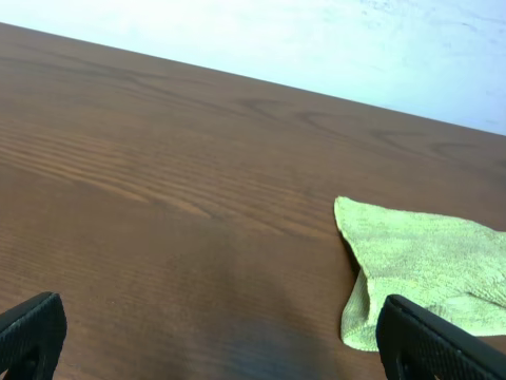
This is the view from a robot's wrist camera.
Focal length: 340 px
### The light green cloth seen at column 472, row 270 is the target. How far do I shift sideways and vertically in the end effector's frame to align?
9.6 inches to the right; 5.5 inches down.

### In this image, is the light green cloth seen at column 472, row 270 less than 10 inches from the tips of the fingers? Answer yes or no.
No.

